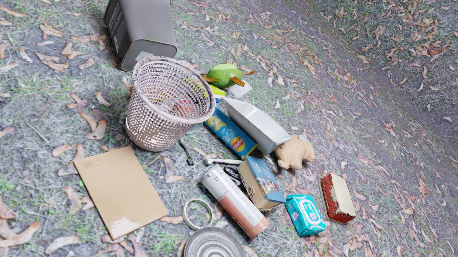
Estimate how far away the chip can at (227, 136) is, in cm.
107.3
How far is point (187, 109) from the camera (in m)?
0.985
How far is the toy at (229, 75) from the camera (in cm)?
121.1
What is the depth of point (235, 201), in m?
0.865
